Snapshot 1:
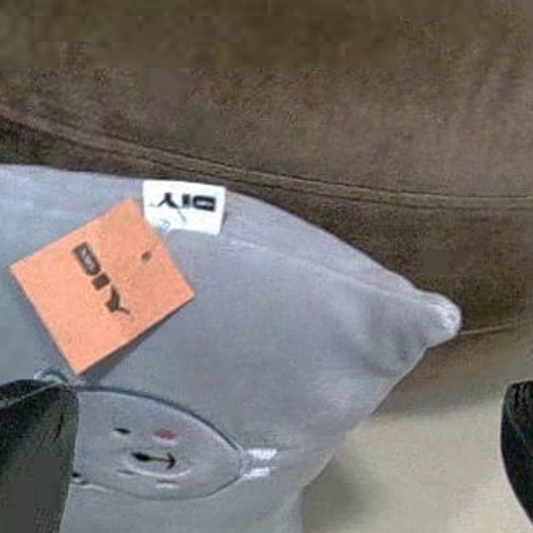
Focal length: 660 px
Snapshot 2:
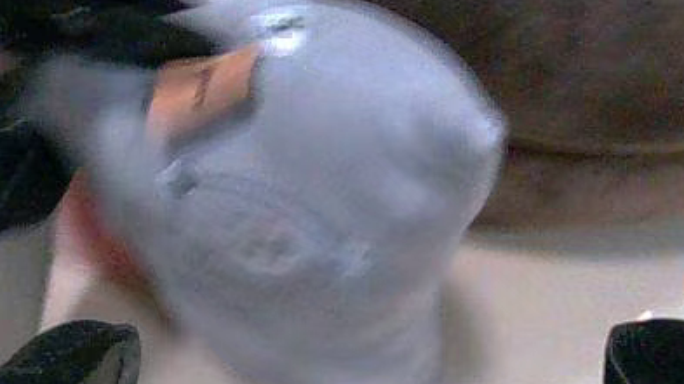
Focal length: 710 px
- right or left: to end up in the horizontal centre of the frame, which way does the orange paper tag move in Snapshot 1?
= right
